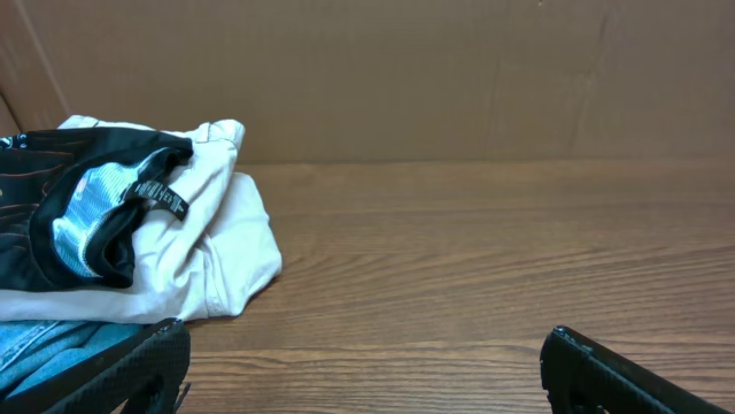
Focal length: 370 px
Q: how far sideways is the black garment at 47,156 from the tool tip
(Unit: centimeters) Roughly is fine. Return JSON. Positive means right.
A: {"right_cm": -29}
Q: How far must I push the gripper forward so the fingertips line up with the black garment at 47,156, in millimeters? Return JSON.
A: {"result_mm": 249}
